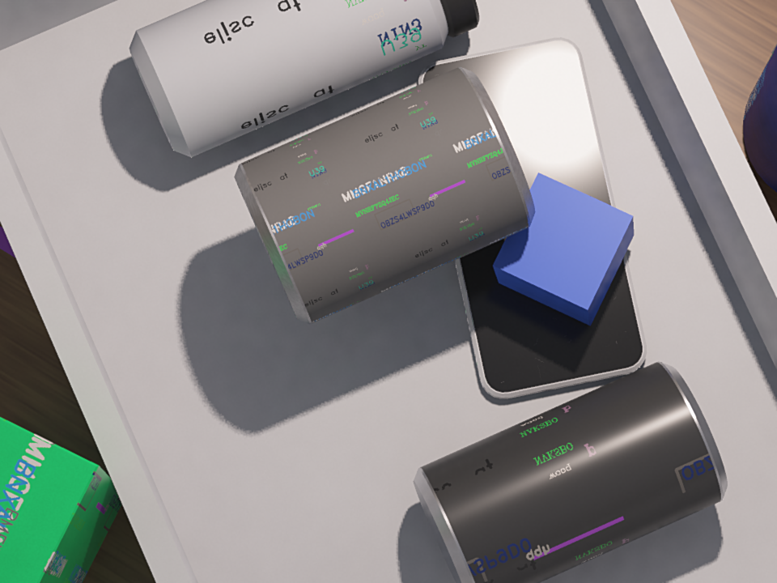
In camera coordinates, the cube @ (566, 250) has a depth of 1.23m.
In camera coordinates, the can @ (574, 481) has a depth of 1.21m.
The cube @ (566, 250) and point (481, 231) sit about 0.05m from each other.
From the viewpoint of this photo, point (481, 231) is 1.20m away.
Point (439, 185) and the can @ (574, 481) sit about 0.14m from each other.
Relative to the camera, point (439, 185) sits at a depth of 1.18m.
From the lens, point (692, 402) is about 1.22m away.
